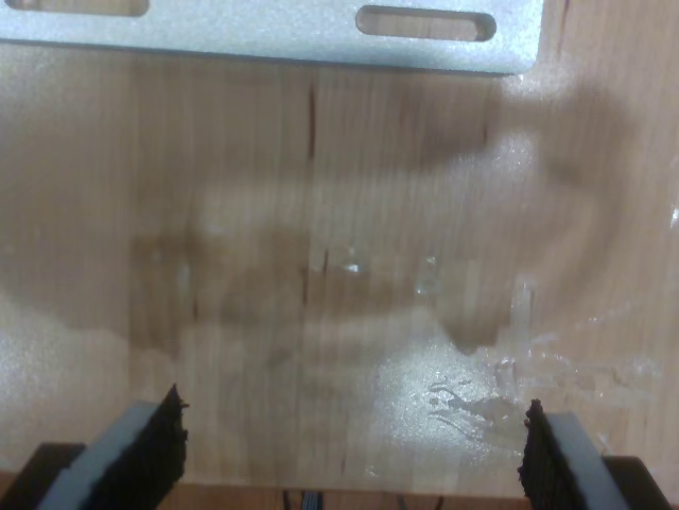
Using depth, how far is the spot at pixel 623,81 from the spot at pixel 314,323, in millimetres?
97 millimetres
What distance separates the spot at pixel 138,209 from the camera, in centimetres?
16.2 centimetres
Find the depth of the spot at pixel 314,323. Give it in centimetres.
17.0 centimetres
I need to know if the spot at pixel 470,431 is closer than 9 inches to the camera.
Yes
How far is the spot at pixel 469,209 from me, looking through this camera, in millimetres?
164 millimetres
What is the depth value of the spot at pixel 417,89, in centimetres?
15.7 centimetres
